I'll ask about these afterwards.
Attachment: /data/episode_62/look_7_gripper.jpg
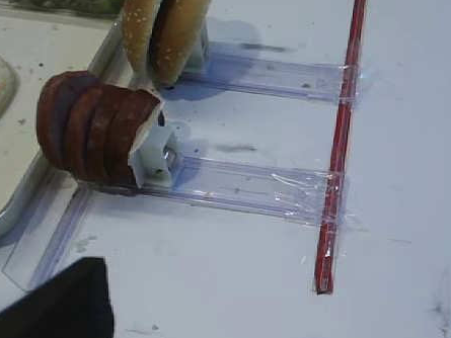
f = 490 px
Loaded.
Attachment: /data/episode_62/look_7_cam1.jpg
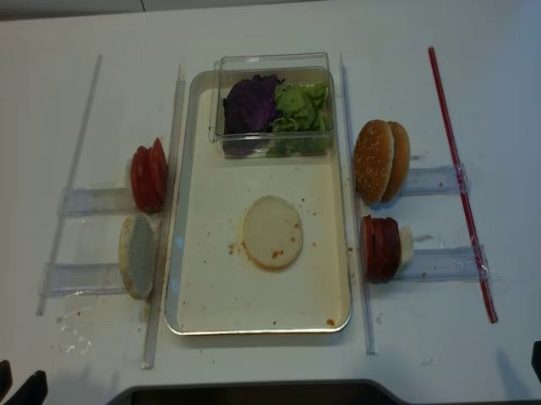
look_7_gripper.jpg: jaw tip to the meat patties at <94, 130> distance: 21.1 cm
